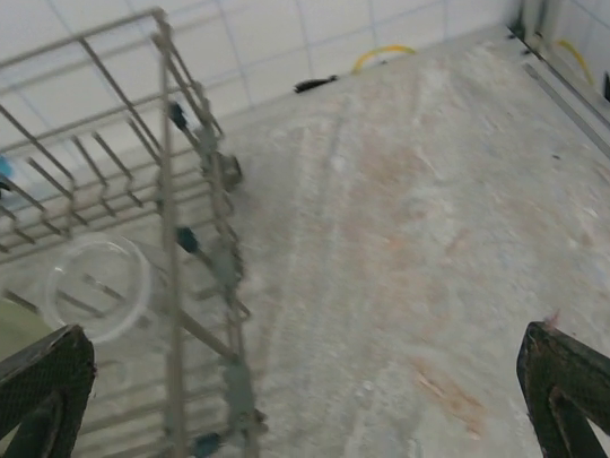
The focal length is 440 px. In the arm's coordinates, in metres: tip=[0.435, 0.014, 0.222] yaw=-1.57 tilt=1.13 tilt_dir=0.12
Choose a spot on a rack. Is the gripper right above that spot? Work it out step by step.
Rack: pixel (83, 186)
Where the gripper would land: below the image
Offset right in the image ≈ -0.282 m
Offset up in the image ≈ 0.249 m
Image right, in the arm's axes = (cos(yaw), sin(yaw)) = (cos(-1.57), sin(-1.57)) = (0.001, -1.000)
Image up, in the arm's axes = (-sin(yaw), cos(yaw)) = (1.000, 0.001)
Move = offset right × image right + offset up × image up = -0.282 × (0.001, -1.000) + 0.249 × (1.000, 0.001) = (0.249, 0.282) m
Target = tip + move = (0.435, 0.014) + (0.249, 0.282) = (0.684, 0.296) m
Length of the move = √(0.249² + 0.282²) = 0.376 m
Lined up (within 0.02 m)? 0.376 ≥ 0.02, so no
